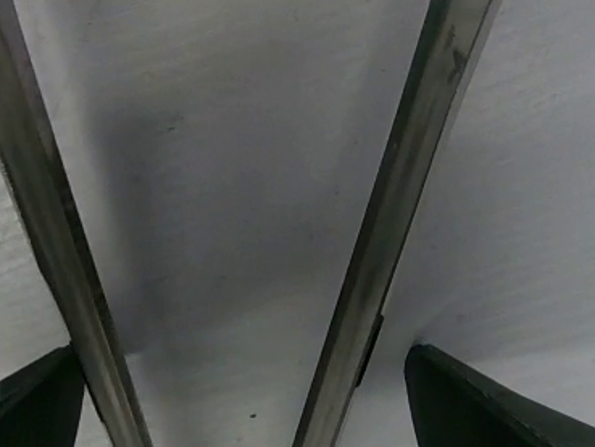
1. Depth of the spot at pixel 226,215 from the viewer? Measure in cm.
13.2
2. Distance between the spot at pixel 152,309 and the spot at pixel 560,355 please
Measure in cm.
9.7
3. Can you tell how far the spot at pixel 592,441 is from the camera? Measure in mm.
96
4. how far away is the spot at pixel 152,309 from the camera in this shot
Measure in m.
0.142
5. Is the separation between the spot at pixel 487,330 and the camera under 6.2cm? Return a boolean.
False
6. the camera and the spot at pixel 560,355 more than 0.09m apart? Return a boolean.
True
